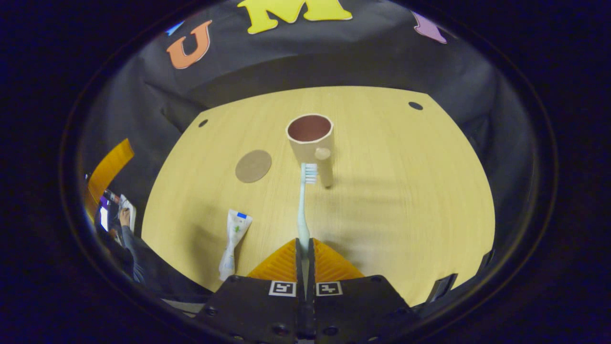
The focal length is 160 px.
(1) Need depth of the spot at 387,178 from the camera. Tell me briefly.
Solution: Close to 259 mm.
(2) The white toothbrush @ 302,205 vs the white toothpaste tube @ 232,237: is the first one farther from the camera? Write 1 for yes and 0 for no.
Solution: 0
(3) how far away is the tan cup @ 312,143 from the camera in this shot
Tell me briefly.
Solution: About 212 mm from the camera.
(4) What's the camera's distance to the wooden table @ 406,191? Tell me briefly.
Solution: About 237 mm from the camera.
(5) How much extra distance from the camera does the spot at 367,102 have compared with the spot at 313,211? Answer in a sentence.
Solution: That's about 164 mm.
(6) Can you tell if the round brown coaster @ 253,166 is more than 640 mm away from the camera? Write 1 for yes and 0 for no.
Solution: 0
